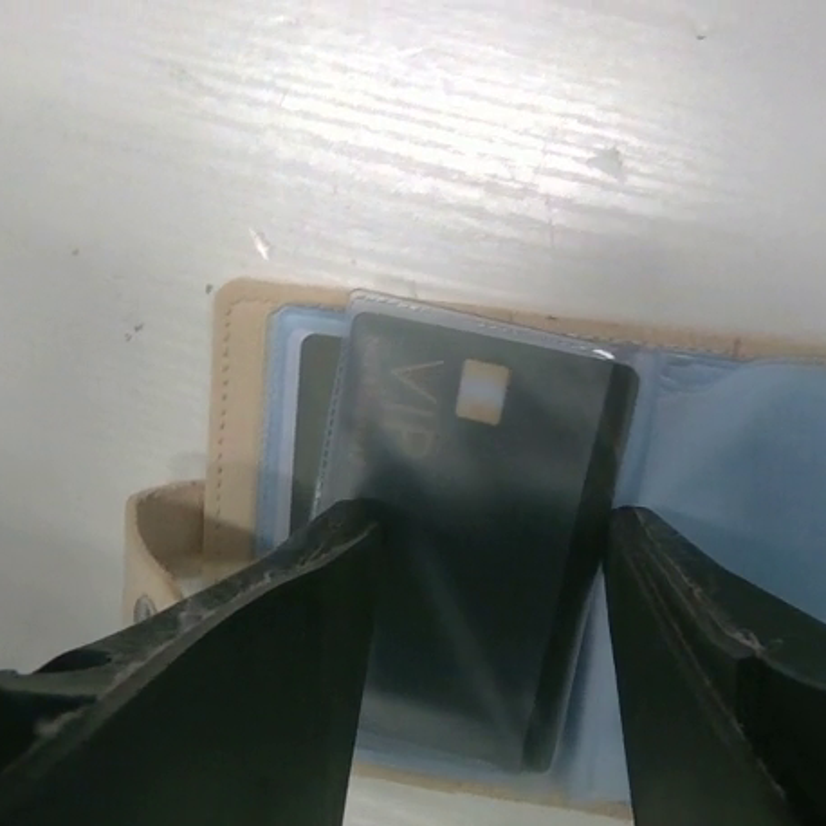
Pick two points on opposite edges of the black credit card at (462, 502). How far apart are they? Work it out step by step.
Actual span ≈ 8.5 cm
Opposite edges: (411, 741), (498, 336)
Apparent span = √((498 - 411)² + (741 - 336)²) = 414 px
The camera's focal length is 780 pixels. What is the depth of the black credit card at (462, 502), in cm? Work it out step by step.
Depth = focal length · actual span / apparent span = 780 · 8.5 / 414 = 16.0 cm
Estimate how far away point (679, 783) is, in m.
0.091
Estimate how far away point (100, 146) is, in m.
0.152
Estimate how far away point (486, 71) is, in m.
0.144
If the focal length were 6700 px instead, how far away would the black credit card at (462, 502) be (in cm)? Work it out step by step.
Depth = focal length · actual span / apparent span = 6700 · 8.5 / 414 = 137.6 cm
